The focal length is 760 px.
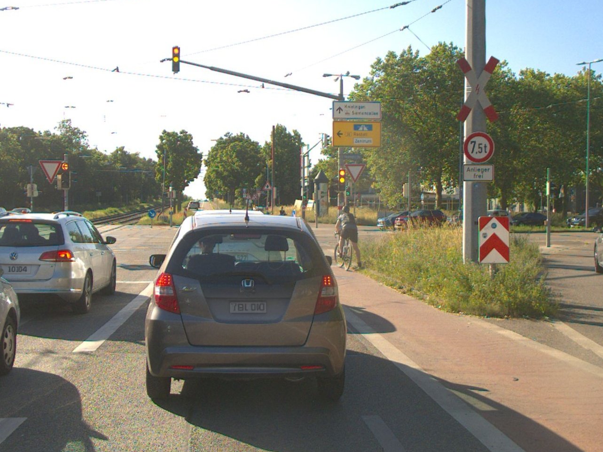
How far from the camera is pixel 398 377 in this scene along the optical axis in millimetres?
7473

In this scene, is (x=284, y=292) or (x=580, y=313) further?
(x=580, y=313)

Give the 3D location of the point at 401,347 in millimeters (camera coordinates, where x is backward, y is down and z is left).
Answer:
(-9050, 1368, -1168)

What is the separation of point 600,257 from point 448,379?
15854 mm

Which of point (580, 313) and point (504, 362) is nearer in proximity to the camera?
point (504, 362)

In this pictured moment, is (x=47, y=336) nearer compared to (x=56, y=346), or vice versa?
(x=56, y=346)

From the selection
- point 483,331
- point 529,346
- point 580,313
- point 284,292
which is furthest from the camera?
point 580,313

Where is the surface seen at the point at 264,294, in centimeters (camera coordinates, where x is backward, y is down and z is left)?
(-601, 52, 29)

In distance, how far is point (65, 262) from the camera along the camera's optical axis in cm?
1077

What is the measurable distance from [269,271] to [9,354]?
259 centimetres

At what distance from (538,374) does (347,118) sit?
2306 cm

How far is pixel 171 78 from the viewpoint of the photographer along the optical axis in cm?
2254

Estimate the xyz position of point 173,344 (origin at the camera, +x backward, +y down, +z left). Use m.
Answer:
(-5.84, 0.87, 0.99)

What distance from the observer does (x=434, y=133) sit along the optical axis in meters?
80.7

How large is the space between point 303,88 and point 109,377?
23.3 meters

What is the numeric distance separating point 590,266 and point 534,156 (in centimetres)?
5897

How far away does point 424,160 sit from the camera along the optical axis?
75.4 m

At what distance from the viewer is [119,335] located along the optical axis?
945cm

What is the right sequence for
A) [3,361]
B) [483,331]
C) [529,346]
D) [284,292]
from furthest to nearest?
[483,331] > [529,346] > [3,361] > [284,292]

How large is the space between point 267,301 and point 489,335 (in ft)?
16.8

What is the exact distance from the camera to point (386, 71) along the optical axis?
250ft

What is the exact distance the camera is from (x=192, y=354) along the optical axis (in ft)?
19.2

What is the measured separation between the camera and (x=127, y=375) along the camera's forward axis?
23.7ft
